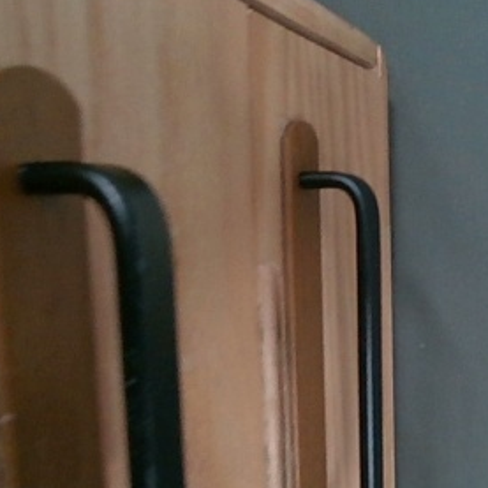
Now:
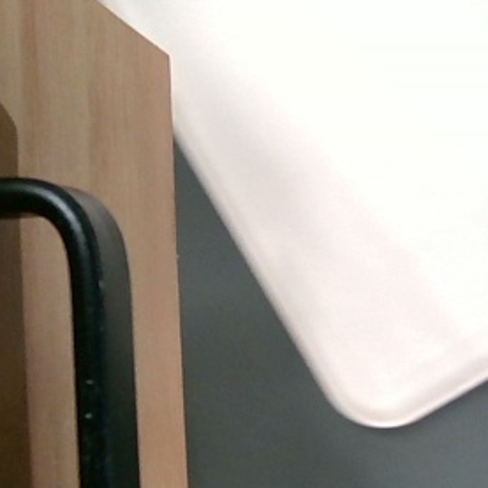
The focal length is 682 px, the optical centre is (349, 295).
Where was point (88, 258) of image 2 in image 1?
moved
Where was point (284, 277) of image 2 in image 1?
out of view
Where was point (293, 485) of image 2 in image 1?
out of view
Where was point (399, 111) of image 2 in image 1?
out of view
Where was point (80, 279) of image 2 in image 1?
moved
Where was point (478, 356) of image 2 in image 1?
out of view
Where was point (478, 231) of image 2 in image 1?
out of view
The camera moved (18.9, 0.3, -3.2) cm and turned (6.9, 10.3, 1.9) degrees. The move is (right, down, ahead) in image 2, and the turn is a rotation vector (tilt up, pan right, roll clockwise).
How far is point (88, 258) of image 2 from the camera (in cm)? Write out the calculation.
In image 1: it moved, so can't triangulate
Depth ≈ 13.0 cm
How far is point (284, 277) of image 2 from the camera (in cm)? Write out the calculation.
In image 1: out of view, so can't triangulate
Depth ≈ 41.4 cm
